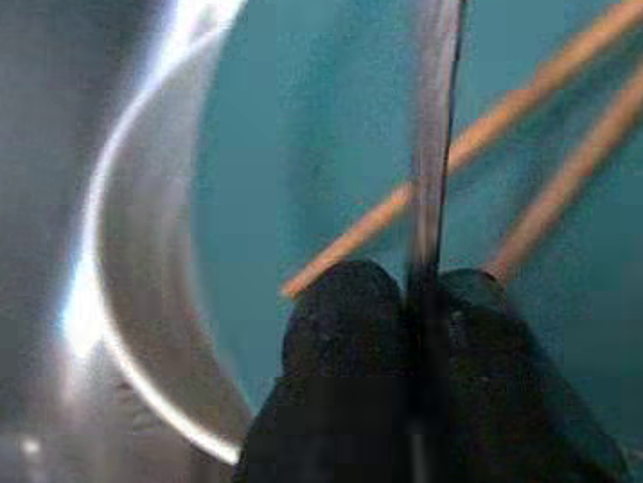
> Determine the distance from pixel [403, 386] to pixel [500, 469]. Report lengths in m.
0.014 metres
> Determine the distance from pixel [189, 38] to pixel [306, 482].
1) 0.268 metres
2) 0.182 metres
1)
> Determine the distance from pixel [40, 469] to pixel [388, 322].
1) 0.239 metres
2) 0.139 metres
1)
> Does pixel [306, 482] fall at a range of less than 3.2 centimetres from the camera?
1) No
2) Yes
1)
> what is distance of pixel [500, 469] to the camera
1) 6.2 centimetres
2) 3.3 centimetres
1)
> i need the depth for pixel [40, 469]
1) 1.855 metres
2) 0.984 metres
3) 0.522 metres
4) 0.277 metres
4)
